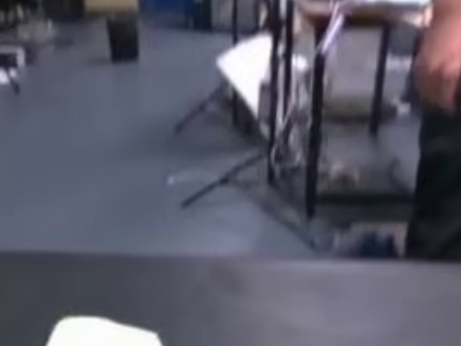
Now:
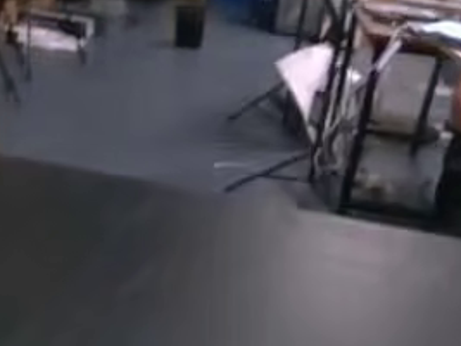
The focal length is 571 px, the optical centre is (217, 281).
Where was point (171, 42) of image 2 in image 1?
[107, 58]
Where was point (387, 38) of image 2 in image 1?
[328, 16]
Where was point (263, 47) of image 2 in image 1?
[201, 48]
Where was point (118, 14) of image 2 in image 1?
[47, 38]
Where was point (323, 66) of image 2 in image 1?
[265, 57]
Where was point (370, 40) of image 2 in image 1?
[310, 21]
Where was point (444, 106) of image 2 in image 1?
[398, 78]
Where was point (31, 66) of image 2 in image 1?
out of view
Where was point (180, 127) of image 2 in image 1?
[126, 145]
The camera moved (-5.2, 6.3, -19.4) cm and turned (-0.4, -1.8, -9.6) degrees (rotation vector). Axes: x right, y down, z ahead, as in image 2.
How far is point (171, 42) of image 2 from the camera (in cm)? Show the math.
Match in image 1: (107, 58)
Lens distortion: small
Without the rotation = (107, 58) rotated by (0.4, 1.8, 9.6) degrees = (164, 41)
Shift in x = 164 - 171 = -7 px, too small to triangulate
Depth by eye ≈ 516.4 cm
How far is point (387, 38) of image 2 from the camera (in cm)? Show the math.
Match in image 1: (328, 16)
Lens distortion: small
Without the rotation = (328, 16) rotated by (0.4, 1.8, 9.6) degrees = (391, 33)
Shift in y = 33 - 38 = -5 px, too small to triangulate
Depth by eye ≈ 198.7 cm
